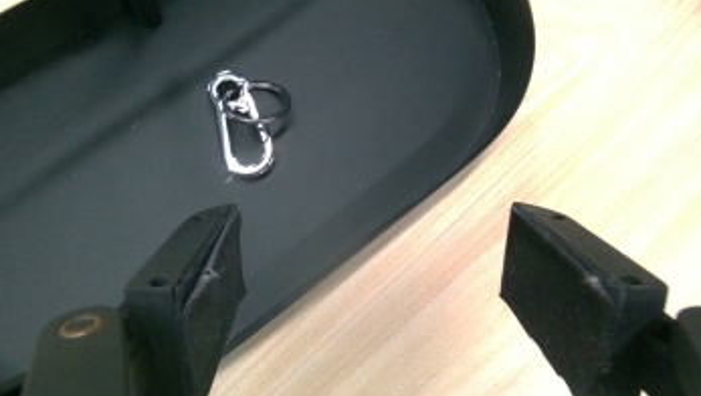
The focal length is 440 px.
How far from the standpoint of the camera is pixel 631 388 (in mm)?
73

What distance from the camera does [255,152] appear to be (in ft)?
0.65

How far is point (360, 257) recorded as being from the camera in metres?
0.20

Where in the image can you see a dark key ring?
(285, 100)

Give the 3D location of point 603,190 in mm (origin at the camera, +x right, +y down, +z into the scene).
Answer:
(127, -3, 226)

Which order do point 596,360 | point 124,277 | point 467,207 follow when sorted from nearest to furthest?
1. point 596,360
2. point 124,277
3. point 467,207

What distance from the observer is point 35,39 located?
0.18 metres

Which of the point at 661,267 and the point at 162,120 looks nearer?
the point at 162,120

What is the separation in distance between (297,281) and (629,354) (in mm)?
136

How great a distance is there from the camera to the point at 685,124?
0.24 metres

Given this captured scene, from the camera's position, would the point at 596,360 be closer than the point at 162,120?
Yes

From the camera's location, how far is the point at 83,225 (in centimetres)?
17.7

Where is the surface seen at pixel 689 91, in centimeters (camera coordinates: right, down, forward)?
(18.7, -5.8, 25.0)

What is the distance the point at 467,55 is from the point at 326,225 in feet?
0.38

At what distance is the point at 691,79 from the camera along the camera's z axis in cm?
25.2

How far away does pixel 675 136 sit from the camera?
24.1cm

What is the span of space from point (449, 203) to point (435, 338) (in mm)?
62

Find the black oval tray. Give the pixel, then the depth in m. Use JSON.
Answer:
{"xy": [55, 166], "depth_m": 0.180}

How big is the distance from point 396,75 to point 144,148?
123 mm
